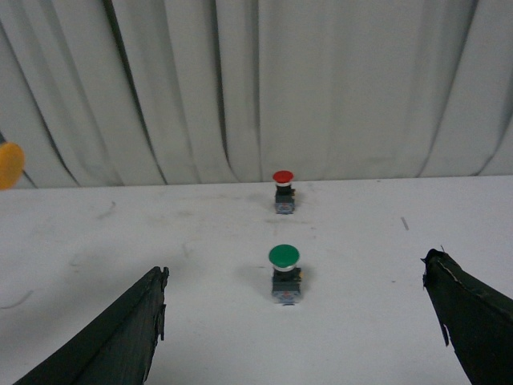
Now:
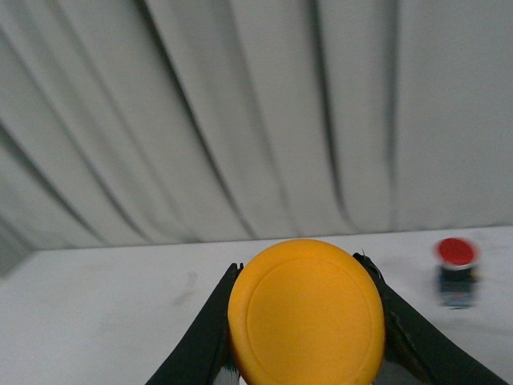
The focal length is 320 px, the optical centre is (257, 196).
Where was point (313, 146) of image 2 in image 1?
[209, 112]
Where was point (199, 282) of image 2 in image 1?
[120, 209]
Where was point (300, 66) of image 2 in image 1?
[204, 58]
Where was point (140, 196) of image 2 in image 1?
[78, 142]
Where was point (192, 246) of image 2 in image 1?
[116, 190]
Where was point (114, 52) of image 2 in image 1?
[80, 27]
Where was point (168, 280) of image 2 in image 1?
[94, 209]
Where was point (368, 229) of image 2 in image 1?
[244, 178]
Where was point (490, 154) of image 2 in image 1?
[309, 128]
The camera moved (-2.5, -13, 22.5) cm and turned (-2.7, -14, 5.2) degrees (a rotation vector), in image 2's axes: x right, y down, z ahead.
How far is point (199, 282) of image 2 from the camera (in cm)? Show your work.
Match in image 1: (120, 209)
Lens distortion: small
Corrected for the turn = (120, 209) rotated by (2.7, 14, -5.2) degrees = (206, 202)
Parallax in y = 202 - 282 = -80 px
Pixels from centre = 202 - 196 = 6 px
Depth = (focal length * move down - pixels from centre * move ahead) / parallax = (320 * (-13) - 6 * 22.5) / (-80) = (-4160 - 135) / (-80) = -4295 / (-80) = 53.7 cm
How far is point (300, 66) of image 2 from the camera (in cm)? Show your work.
Match in image 1: (204, 58)
Lens distortion: small
Corrected for the turn = (204, 58) rotated by (2.7, 14, -5.2) degrees = (269, 44)
Parallax in x = 269 - 300 = -31 px
Pixels from centre = 269 - 257 = 12 px
Depth = (focal length * move right - pixels from centre * move ahead) / parallax = (320 * (-2.5) - 12 * 22.5) / (-31) = (-800 - 270) / (-31) = -1070 / (-31) = 34.5 cm
